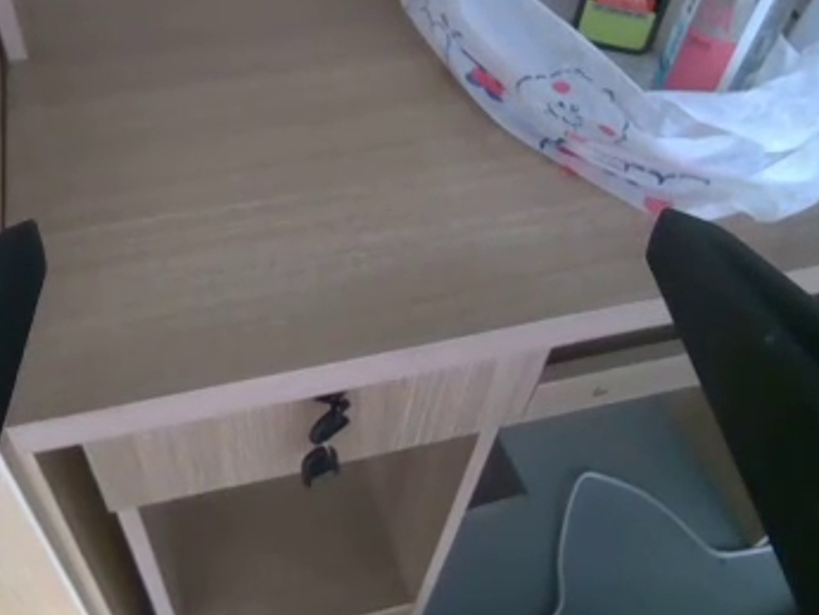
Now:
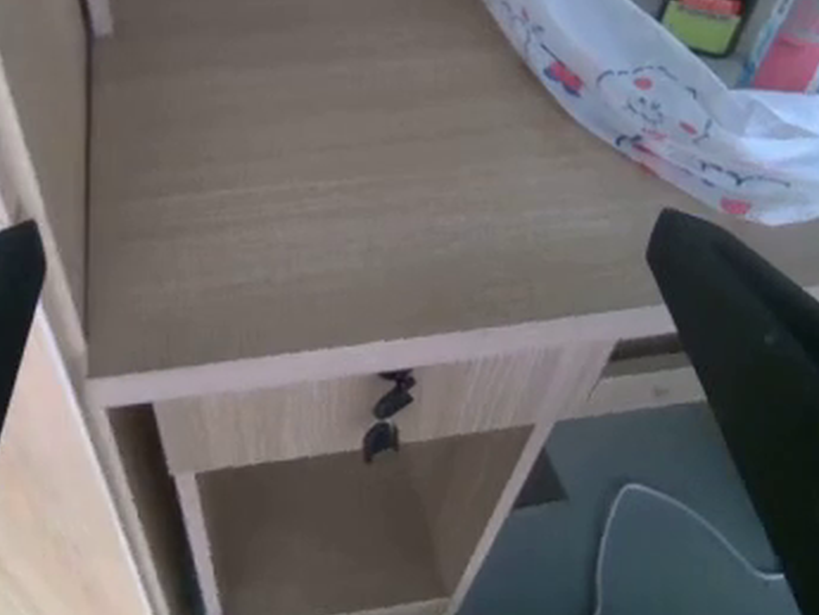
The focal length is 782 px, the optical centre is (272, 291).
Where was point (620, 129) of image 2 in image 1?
[543, 133]
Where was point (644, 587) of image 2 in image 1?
[605, 576]
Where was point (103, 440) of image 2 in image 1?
[34, 485]
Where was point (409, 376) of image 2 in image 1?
[344, 398]
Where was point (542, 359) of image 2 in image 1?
[478, 370]
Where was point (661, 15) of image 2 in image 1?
[578, 15]
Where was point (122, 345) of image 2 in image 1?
[45, 388]
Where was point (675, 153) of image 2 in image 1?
[598, 154]
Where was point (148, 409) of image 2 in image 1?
[78, 451]
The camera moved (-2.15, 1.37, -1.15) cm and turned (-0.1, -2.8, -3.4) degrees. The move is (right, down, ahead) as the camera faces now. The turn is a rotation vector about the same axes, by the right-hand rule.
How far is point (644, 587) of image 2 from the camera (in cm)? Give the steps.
In image 1: (605, 576)
Lens distortion: small
With the camera's turn undone = (605, 576) rotated by (0.1, 2.8, 3.4) degrees = (633, 601)
Shift in y = 601 - 587 = 14 px
Pixels from centre = 601 - 291 = 310 px
Depth = (focal length * move down - pixels from centre * move ahead) / shift = (782 * 1.37 - 310 * (-1.15)) / 14 = (1071.34 - (-356.5)) / 14 = 1427.84 / 14 = 102.0 cm
